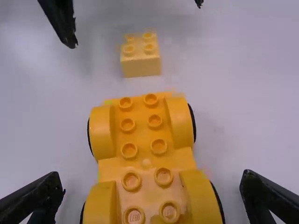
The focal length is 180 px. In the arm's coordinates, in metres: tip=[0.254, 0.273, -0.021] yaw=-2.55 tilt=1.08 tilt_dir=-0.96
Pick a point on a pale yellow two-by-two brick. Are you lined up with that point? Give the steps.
Pale yellow two-by-two brick: at (140, 61)
Going straight down, the gripper lands at: (151, 181)
Offset right in the picture ≈ -0.007 m
Offset up in the picture ≈ 0.093 m
Picture right, in the arm's axes = (cos(yaw), sin(yaw)) = (cos(-2.55), sin(-2.55)) = (-0.830, -0.558)
Picture up, in the arm's axes = (-sin(yaw), cos(yaw)) = (0.558, -0.830)
Move = offset right * picture right + offset up * picture up = -0.007 * (-0.830, -0.558) + 0.093 * (0.558, -0.830) = (0.058, -0.073) m
New position = tip + move = (0.254, 0.273) + (0.058, -0.073) = (0.312, 0.200) m
Length of the move = sqrt(0.058^2 + (-0.073)^2) = 0.093 m
Lined up (within 0.02 m)? 0.093 >= 0.02, so no
